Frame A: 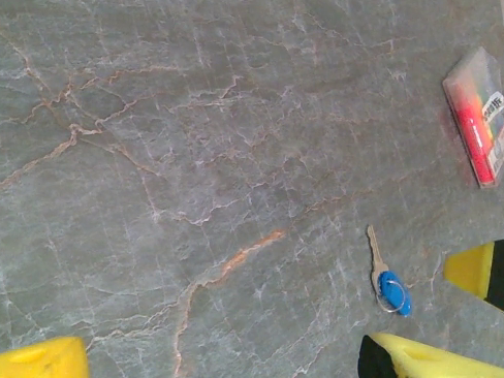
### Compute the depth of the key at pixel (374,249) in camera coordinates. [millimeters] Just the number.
320

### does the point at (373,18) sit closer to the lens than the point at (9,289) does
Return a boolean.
False

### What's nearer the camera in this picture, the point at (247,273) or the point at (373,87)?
point at (247,273)

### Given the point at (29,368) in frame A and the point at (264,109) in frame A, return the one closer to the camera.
point at (29,368) in frame A

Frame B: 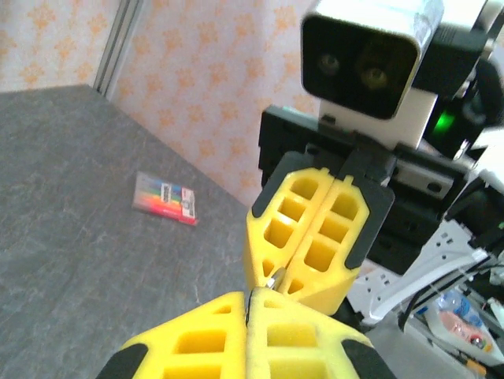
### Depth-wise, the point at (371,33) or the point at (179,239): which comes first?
point at (371,33)

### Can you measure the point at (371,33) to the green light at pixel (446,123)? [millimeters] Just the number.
155

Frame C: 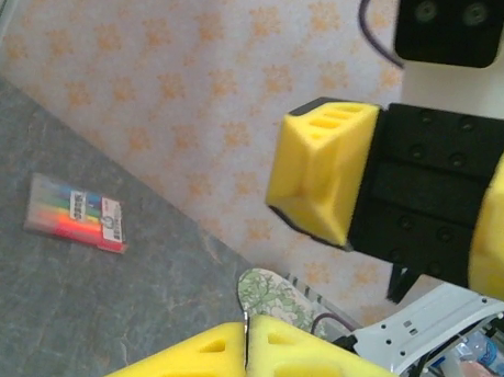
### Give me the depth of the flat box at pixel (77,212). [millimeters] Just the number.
583

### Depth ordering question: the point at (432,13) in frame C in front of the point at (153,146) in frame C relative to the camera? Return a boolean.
True

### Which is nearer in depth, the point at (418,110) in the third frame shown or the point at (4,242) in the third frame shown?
point at (418,110) in the third frame shown

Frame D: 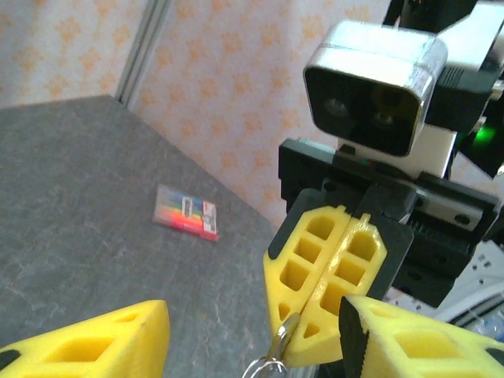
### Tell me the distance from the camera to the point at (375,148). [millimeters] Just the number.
134

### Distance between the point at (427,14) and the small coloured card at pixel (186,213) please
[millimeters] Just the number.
544

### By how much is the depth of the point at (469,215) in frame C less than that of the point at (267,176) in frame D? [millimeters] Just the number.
668

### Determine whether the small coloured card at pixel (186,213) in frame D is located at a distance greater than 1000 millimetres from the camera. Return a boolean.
False

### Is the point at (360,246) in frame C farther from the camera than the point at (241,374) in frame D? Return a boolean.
False

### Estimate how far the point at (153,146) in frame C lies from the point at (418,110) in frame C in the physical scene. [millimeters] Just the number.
681

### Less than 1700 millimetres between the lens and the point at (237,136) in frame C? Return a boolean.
True

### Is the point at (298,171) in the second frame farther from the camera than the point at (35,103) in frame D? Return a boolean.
False

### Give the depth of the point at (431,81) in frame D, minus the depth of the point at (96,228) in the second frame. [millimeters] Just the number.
-414

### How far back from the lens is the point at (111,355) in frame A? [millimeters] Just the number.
168

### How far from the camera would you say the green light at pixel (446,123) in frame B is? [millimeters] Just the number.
217

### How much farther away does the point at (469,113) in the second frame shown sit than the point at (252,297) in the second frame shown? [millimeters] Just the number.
127

